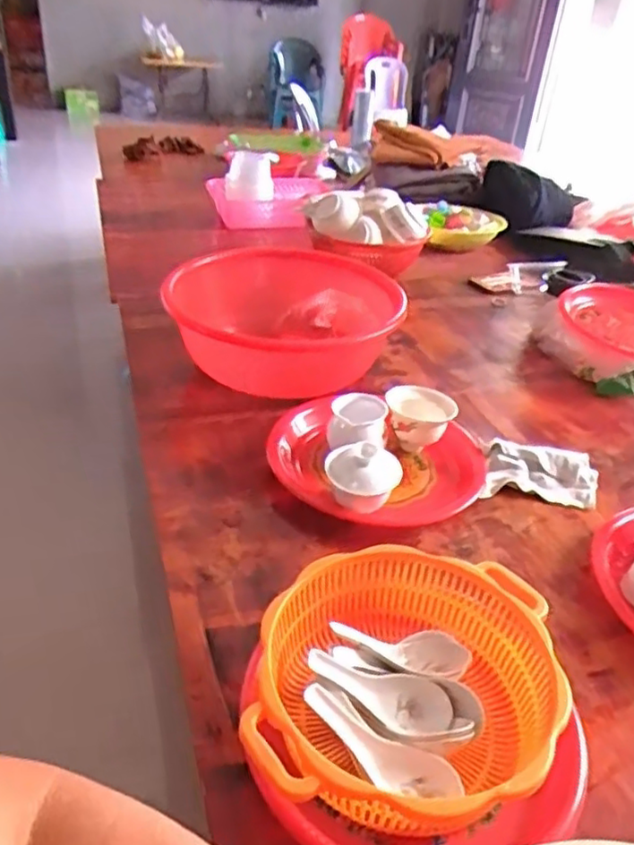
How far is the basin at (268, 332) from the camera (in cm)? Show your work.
Edges: (160, 297), (407, 307)
Actual span ~ 38.3 cm
Span in pixels = sqrt((407 - 160)**2 + (307 - 297)**2) = 247 px
Focal length ~ 650 px
Distance from the camera = focal length * actual span / span in pixels = 650 * 38.3 / 247 = 100.8 cm
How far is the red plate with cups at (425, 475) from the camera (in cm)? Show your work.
Edges: (266, 442), (482, 487)
Actual span ~ 27.2 cm
Span in pixels = sqrt((482 - 266)**2 + (487 - 442)**2) = 221 px
Distance from the camera = focal length * actual span / span in pixels = 650 * 27.2 / 221 = 80.0 cm
